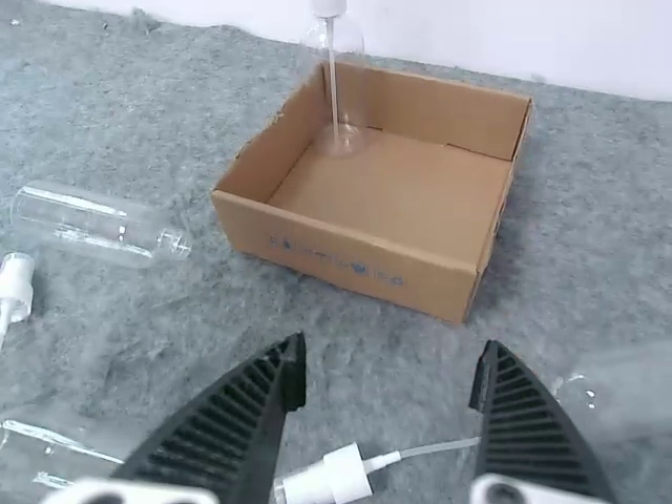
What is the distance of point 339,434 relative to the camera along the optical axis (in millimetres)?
280

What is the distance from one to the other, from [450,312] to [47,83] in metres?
0.491

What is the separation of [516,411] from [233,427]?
57 mm

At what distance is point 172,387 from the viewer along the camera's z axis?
29.9cm

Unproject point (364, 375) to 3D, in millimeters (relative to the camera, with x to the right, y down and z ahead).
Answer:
(12, 76, 295)

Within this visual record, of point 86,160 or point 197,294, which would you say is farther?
point 86,160

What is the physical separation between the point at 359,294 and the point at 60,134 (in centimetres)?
33.6

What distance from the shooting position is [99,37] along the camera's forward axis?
0.568m

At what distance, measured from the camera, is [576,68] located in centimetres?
47.2

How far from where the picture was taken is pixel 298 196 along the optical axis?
0.398m

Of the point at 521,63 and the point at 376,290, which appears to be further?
the point at 521,63

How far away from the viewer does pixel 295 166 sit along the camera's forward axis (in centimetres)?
42.3

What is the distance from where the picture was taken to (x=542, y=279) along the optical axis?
343 mm

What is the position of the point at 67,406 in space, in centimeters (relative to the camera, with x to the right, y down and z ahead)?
(-17.2, 9.5, 29.4)

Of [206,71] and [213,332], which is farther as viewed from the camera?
[206,71]

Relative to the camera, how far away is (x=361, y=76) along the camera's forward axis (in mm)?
400

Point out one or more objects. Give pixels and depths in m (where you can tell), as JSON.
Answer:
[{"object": "capped clear bottle", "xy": [334, 63]}, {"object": "uncapped bottle", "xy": [89, 223], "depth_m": 0.378}, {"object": "cardboard box", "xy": [357, 257], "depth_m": 0.308}]

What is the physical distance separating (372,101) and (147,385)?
0.288 meters
